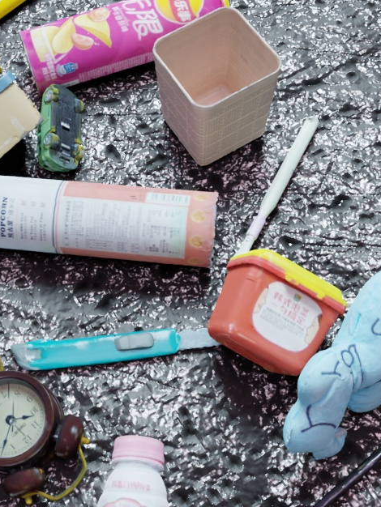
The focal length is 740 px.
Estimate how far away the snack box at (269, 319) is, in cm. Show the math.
Endpoints: (226, 266), (331, 326)
Real span ~ 9.9 cm
Span in pixels = sqrt((331 - 226)**2 + (326 - 266)**2) = 121 px
Depth = focal length * real span / span in pixels = 740 * 9.9 / 121 = 60.5 cm
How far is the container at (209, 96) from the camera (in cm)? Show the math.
Endpoints: (185, 25), (247, 143)
Real span ~ 12.7 cm
Span in pixels = sqrt((247 - 185)**2 + (143 - 25)**2) = 133 px
Depth = focal length * real span / span in pixels = 740 * 12.7 / 133 = 70.7 cm
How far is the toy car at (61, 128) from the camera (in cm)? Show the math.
Endpoints: (60, 85), (57, 171)
Real span ~ 8.6 cm
Span in pixels = sqrt((60 - 57)**2 + (171 - 85)**2) = 86 px
Depth = focal length * real span / span in pixels = 740 * 8.6 / 86 = 74.0 cm
